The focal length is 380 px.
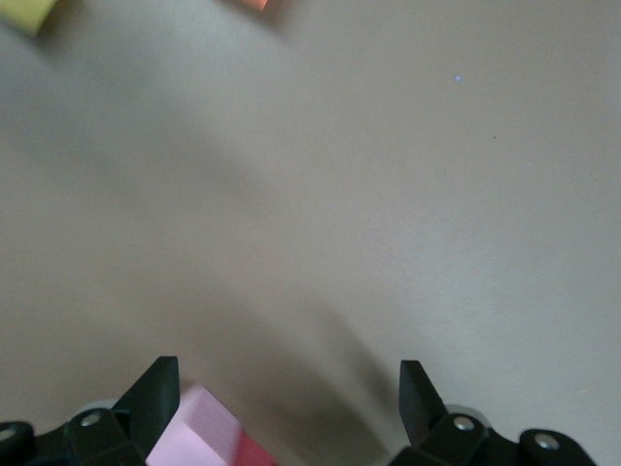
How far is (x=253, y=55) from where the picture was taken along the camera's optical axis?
33.1cm

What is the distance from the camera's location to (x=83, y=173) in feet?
1.124

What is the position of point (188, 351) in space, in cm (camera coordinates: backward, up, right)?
(-37.8, -11.6, -12.6)

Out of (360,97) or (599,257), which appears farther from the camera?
(599,257)

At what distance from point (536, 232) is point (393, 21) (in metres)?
0.242

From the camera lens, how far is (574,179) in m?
0.362

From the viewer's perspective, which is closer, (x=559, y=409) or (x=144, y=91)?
(x=144, y=91)

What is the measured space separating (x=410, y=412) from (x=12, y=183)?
0.390 m

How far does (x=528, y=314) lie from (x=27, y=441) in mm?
414

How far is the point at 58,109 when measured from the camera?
1.089 ft

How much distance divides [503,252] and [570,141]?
122 millimetres

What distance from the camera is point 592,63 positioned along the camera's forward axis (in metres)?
0.343

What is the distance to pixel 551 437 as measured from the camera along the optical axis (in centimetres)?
9.5

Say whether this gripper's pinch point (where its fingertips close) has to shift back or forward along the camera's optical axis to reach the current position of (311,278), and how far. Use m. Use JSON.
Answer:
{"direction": "forward", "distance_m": 0.205}

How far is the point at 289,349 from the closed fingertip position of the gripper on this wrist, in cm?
22.5

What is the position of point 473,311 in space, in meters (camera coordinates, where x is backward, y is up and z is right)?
(-0.382, -0.075, 0.163)

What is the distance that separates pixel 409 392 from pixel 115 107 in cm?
33.7

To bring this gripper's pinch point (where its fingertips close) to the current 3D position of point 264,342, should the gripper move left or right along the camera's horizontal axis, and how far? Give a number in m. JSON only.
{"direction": "left", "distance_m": 0.039}

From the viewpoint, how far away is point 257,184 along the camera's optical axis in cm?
35.1

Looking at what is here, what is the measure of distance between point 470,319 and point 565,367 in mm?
122

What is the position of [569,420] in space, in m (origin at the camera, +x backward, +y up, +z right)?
(-0.410, -0.202, 0.281)

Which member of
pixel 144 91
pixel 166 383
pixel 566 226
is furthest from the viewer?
pixel 566 226

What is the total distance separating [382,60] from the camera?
1.101 feet

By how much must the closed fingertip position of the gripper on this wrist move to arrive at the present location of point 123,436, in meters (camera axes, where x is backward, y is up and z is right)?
(0.068, 0.011, -0.039)

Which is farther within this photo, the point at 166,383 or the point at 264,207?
the point at 264,207

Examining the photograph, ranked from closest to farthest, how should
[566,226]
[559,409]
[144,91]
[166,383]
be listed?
1. [166,383]
2. [144,91]
3. [566,226]
4. [559,409]

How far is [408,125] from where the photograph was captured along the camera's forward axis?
34.7 centimetres
